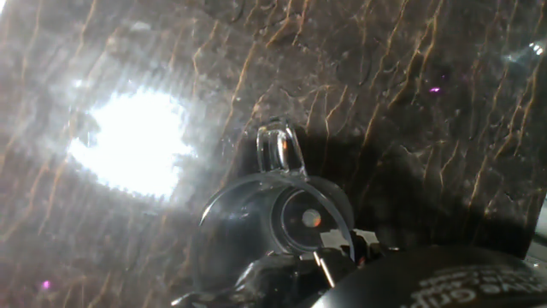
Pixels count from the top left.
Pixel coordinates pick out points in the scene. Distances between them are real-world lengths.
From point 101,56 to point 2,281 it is 219 mm.
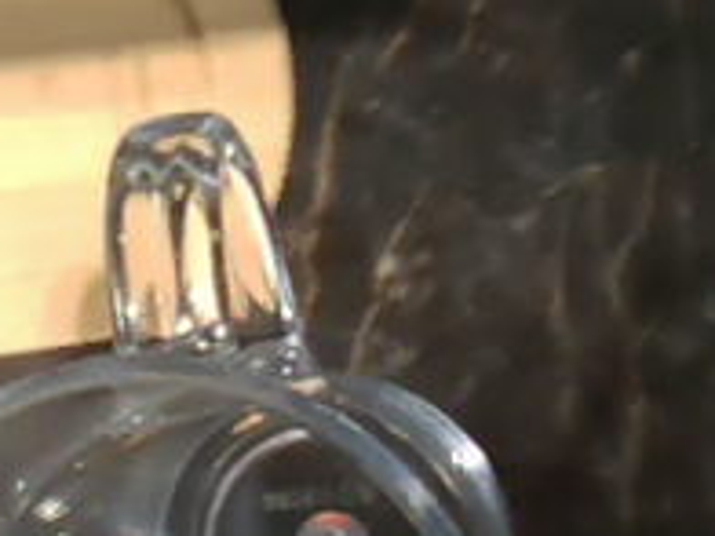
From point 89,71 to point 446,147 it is 114 mm.
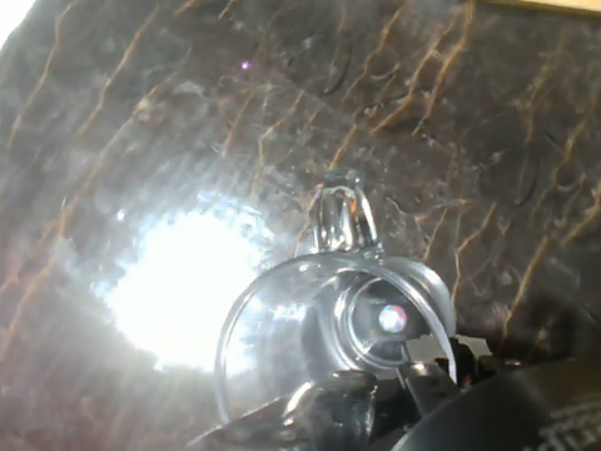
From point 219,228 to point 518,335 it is 204 mm.
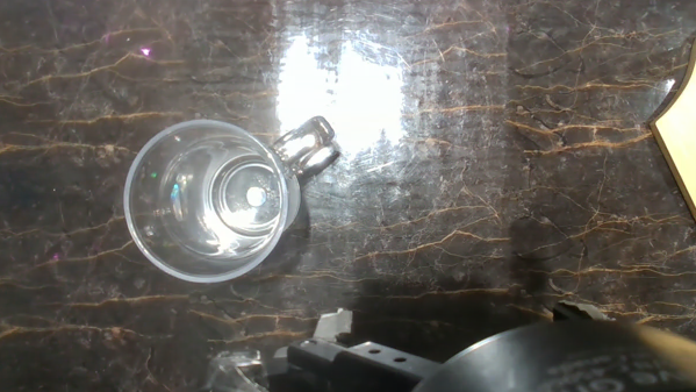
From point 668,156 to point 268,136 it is 316 mm.
